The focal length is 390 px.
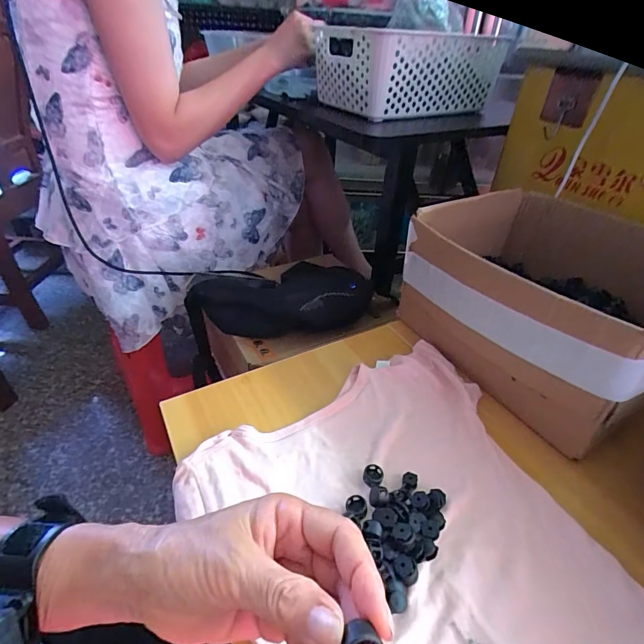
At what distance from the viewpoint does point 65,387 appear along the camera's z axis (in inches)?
42.95

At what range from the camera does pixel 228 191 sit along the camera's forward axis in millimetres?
744

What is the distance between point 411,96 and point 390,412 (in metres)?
0.475

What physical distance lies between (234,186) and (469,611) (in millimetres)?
728

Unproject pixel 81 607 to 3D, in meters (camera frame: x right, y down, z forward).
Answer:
(-0.131, 0.156, 0.212)

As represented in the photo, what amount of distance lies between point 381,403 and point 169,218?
0.498 m

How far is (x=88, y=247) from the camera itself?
2.182 ft

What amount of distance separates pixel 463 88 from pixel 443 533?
673 mm

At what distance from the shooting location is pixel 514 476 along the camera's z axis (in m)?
0.346

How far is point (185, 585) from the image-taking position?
0.183 meters

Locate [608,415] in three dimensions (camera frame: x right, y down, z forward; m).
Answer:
(0.242, 0.079, 0.327)

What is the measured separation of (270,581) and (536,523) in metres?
0.249

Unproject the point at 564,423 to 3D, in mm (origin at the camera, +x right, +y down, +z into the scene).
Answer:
(224, 94, 358)

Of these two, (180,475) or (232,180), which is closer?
(180,475)

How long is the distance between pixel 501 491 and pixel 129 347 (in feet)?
2.260

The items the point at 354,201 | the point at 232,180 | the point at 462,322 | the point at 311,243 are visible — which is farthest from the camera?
the point at 354,201

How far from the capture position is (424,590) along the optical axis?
0.275 meters

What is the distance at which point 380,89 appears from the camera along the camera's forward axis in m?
0.562

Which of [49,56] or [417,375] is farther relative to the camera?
[49,56]

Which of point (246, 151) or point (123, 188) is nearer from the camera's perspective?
point (123, 188)

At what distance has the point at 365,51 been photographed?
527 millimetres

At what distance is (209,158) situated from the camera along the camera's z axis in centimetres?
75.6

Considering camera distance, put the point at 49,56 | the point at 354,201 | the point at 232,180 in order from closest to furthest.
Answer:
1. the point at 49,56
2. the point at 232,180
3. the point at 354,201
